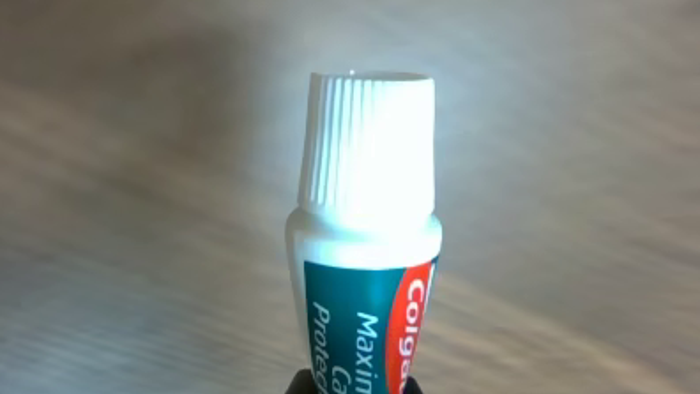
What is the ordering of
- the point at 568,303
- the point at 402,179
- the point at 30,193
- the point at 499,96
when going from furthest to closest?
the point at 568,303 > the point at 499,96 > the point at 30,193 > the point at 402,179

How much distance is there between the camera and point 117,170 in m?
0.159

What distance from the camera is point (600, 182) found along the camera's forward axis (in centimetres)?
19.8

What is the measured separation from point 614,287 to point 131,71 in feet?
0.581

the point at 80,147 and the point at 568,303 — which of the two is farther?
the point at 568,303

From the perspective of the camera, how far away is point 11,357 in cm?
16.1

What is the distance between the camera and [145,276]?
166 millimetres

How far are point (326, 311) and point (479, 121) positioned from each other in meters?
0.128

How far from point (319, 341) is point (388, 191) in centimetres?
2.1

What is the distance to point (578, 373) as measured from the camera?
0.210 metres

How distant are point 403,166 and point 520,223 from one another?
13.6 centimetres

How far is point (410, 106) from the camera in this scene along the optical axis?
2.66 inches

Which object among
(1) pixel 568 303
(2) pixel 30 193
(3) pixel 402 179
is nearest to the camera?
(3) pixel 402 179

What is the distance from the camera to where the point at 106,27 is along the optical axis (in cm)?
15.2

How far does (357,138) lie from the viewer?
0.218 ft

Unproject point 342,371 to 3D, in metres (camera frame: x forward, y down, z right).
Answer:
(0.071, 0.022, -0.001)

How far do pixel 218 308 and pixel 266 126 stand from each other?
56 millimetres

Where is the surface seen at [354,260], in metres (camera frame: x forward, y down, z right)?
(0.066, 0.007, 0.001)

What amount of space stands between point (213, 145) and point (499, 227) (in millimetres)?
96

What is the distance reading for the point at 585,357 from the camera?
0.210 m

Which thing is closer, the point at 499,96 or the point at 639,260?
the point at 499,96

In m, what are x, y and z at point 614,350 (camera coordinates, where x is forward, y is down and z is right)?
(0.212, 0.058, 0.099)

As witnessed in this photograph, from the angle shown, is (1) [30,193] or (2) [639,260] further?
(2) [639,260]
